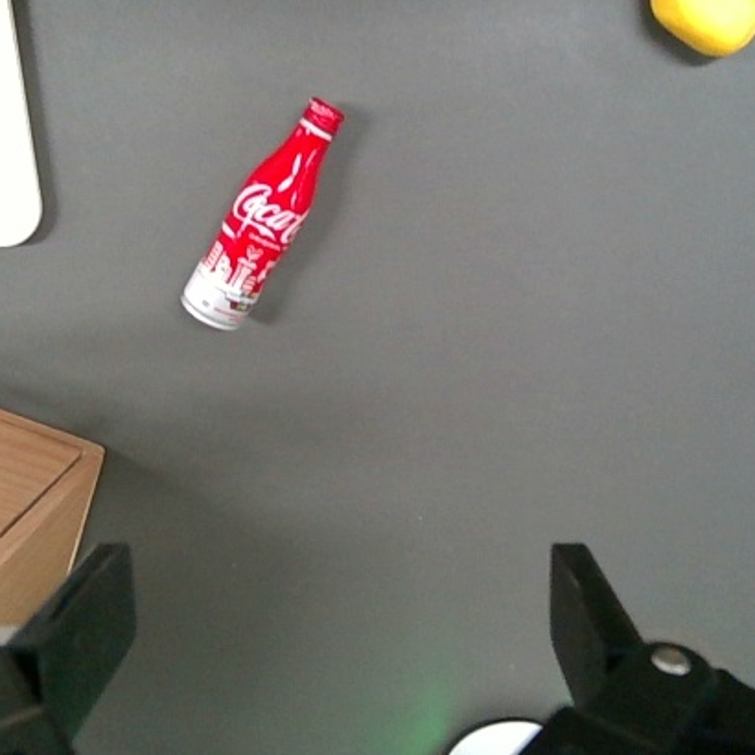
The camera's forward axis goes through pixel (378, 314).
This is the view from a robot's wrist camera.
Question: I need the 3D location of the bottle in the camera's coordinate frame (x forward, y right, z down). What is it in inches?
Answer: (20.0, -3.1, -2.9)

